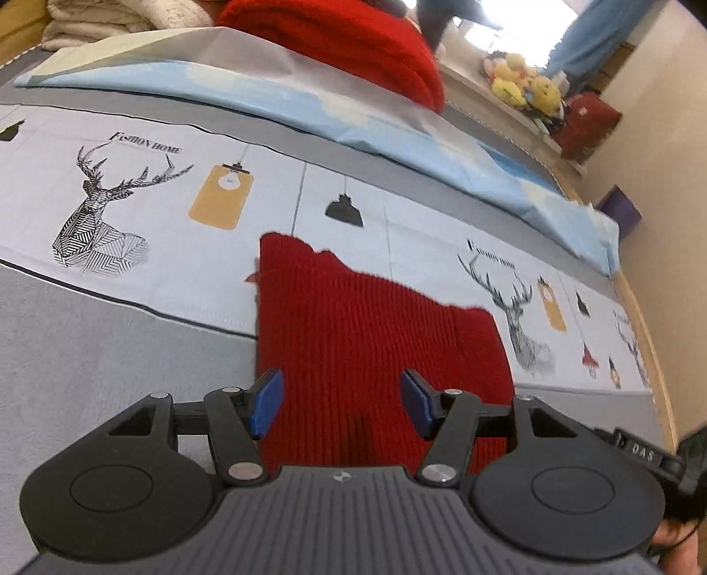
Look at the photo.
Of the surface at (81,413) and the surface at (333,39), the camera is farther from the surface at (333,39).
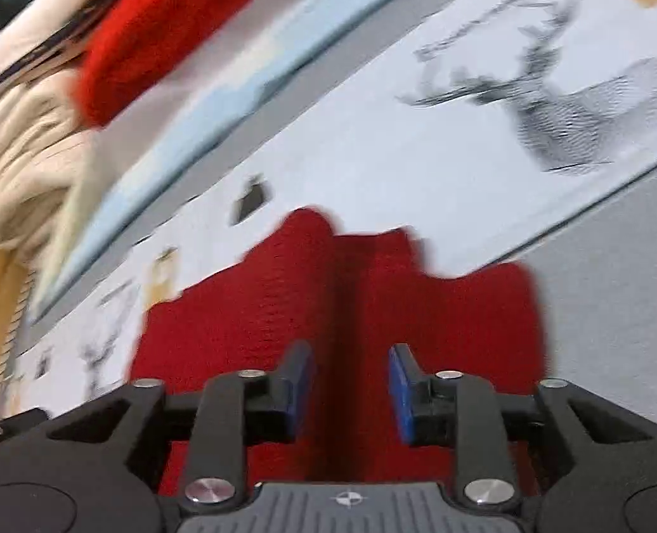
Of the surface at (78,89) and the surface at (85,365), the camera is farther from the surface at (78,89).
